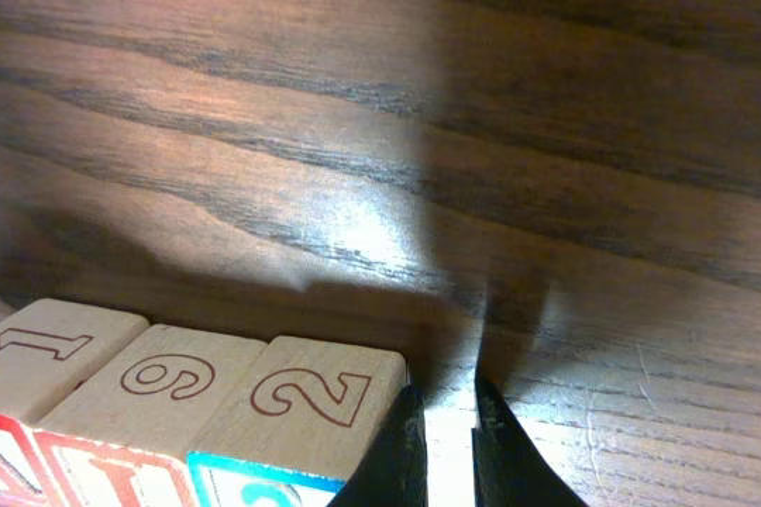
### left shift needed to align gripper with the block located at column 285, row 438? (Y/N)
Y

